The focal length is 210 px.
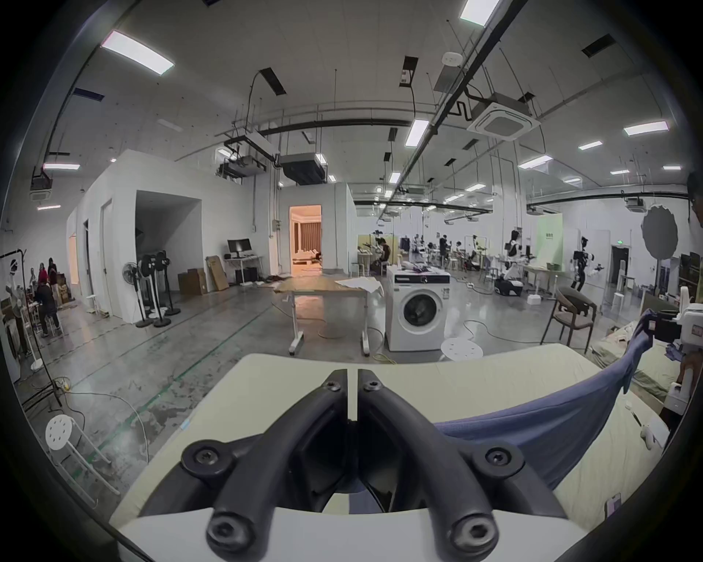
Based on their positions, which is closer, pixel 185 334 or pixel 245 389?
pixel 245 389

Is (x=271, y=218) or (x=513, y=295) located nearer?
(x=513, y=295)

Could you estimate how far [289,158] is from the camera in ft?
15.587

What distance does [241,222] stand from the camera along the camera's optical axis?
5570 millimetres

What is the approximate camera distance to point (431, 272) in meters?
1.936

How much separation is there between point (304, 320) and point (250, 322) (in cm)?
81.8

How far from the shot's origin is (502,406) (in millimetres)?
551

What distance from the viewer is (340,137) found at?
654.7cm

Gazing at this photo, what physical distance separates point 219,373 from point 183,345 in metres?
0.897

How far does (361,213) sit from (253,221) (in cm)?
401.1

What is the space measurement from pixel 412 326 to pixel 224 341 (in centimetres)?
216.8

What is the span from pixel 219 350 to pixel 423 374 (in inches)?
83.81

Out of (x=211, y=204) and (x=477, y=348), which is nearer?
(x=477, y=348)

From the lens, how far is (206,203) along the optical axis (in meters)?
4.054

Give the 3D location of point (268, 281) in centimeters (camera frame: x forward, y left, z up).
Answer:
(573.8, 241.8, 1.4)

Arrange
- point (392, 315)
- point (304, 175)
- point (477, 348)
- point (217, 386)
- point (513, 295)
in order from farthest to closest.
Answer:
point (304, 175) → point (513, 295) → point (392, 315) → point (477, 348) → point (217, 386)

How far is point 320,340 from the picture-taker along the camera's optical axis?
234.2 cm

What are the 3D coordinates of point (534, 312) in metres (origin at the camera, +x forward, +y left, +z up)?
(2.877, -3.427, -0.575)

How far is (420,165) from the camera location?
25.668 feet

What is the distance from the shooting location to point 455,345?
4.298 feet

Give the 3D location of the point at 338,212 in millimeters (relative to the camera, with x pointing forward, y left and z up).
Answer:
(6466, 426, 2256)

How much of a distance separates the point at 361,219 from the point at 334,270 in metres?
2.408

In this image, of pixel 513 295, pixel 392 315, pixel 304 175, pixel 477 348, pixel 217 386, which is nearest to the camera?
pixel 217 386
